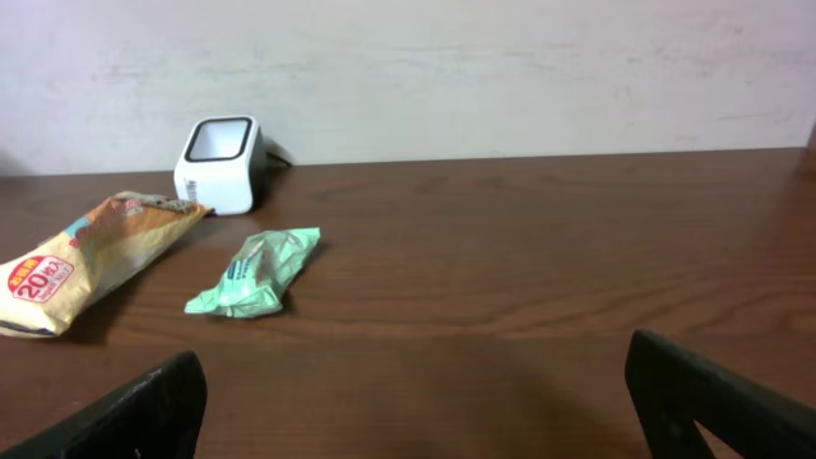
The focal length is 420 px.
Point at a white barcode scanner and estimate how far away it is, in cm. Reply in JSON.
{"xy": [219, 177], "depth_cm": 47.0}
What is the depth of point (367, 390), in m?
0.278
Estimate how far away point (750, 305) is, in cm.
32.7
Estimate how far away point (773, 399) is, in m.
0.063
